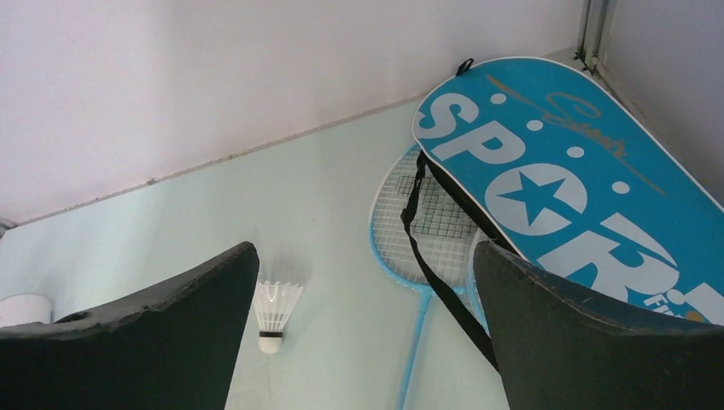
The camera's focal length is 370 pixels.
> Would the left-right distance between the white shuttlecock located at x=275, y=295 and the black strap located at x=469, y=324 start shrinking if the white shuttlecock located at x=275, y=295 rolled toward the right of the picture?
yes
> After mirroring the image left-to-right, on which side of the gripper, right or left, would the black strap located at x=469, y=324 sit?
left
